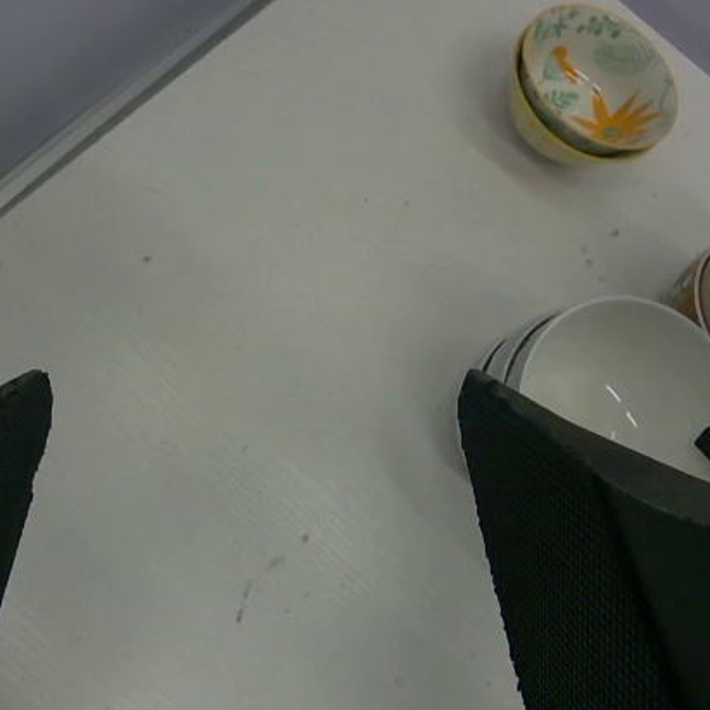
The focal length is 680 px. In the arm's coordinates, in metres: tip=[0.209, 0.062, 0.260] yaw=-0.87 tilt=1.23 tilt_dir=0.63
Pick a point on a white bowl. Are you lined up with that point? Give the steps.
White bowl: at (621, 365)
Where the gripper would land if lowered straight down: (177, 516)
Offset right in the image ≈ 0.241 m
Offset up in the image ≈ 0.078 m
Image right, in the arm's axes = (cos(yaw), sin(yaw)) = (cos(-0.87), sin(-0.87)) = (0.645, -0.764)
Image up, in the arm's axes = (-sin(yaw), cos(yaw)) = (0.764, 0.645)
Move = offset right × image right + offset up × image up = 0.241 × (0.645, -0.764) + 0.078 × (0.764, 0.645) = (0.215, -0.134) m
New position = tip + move = (0.209, 0.062) + (0.215, -0.134) = (0.424, -0.072) m
Length of the move = √(0.215² + (-0.134)²) = 0.253 m
Lined up (within 0.02 m)? 0.253 ≥ 0.02, so no
